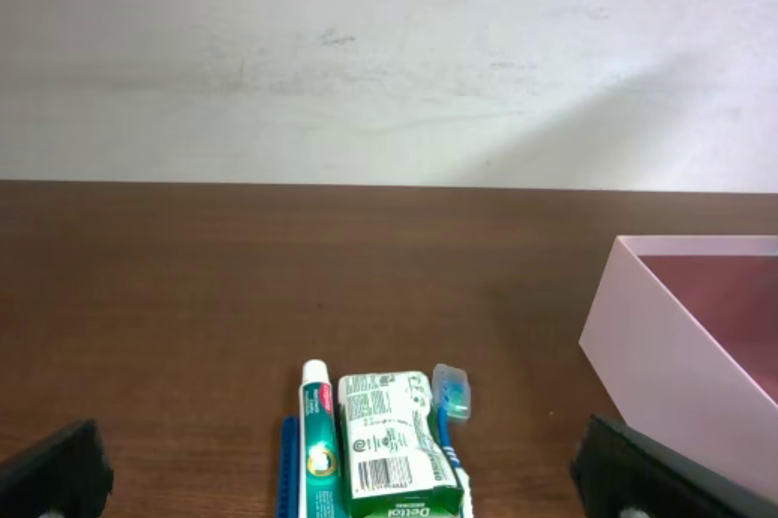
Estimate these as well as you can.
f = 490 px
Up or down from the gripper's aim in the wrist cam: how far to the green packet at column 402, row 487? Roughly 124 mm down.
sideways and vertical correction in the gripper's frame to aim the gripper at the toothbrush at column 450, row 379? The gripper should go 69 mm right and 133 mm down.
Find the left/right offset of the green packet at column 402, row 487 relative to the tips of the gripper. 28 mm right, approximately.
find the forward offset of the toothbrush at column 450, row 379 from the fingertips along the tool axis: I'd say 186 mm.
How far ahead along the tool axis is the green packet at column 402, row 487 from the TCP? About 93 mm.
